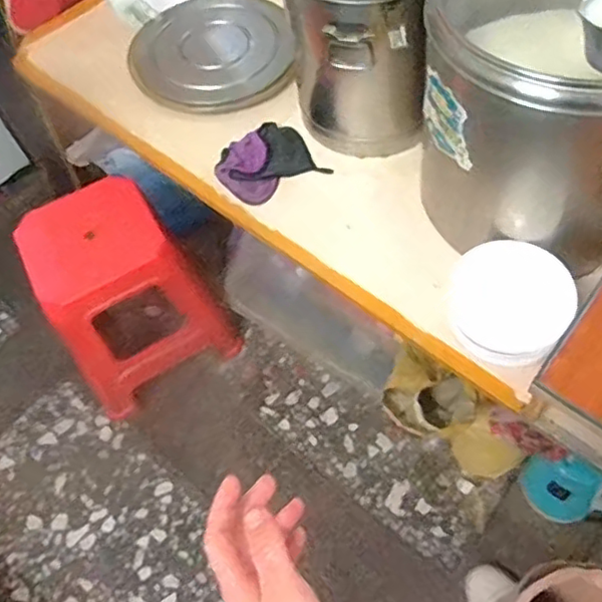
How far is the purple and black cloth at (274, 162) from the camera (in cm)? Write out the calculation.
Edges: (219, 181), (306, 143)
Real size: about 17.9 cm
Size in the image = sqrt((306 - 219)^2 + (181 - 143)^2) = 95 px
Focal length: about 620 px
Depth = focal length * real size / size in the image = 620 * 17.9 / 95 = 116.8 cm
